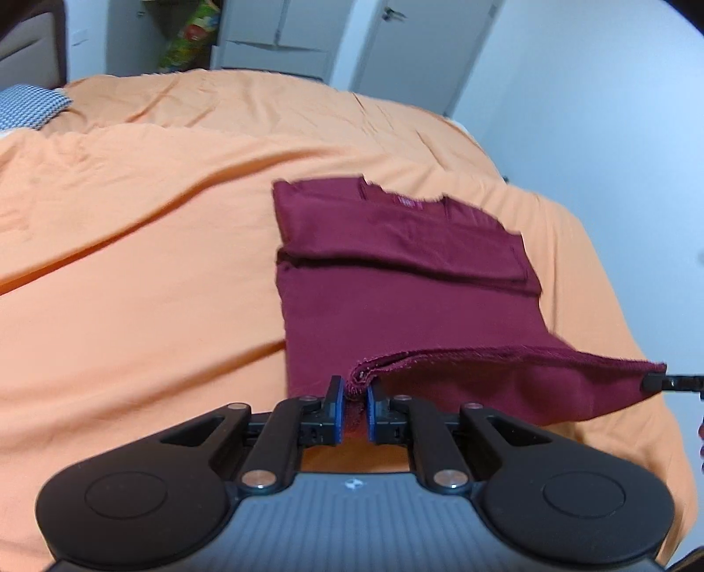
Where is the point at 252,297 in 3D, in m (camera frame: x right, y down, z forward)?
(-0.121, -0.011, 0.356)

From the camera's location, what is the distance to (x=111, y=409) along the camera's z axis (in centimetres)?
22.6

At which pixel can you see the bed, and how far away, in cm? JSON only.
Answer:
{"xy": [132, 264], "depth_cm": 33.0}

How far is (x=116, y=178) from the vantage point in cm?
39.2

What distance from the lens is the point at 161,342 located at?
285mm

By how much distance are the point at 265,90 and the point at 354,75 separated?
144.7cm

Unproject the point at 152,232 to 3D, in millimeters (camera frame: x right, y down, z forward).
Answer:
(-278, -100, 368)

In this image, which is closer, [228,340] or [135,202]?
[228,340]

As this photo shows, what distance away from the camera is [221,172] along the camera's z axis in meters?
0.455

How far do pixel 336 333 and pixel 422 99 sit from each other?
103.37 inches

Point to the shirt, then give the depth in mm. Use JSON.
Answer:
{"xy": [396, 308], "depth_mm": 401}

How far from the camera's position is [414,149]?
3.224 feet

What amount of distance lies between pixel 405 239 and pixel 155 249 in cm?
35.3

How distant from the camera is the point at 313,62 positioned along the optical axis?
1963mm

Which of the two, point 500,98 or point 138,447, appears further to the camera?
point 500,98

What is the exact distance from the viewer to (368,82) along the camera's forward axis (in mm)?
2137

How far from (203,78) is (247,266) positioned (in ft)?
4.187

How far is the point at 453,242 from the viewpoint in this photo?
52.2cm

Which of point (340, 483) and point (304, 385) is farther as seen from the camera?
point (304, 385)
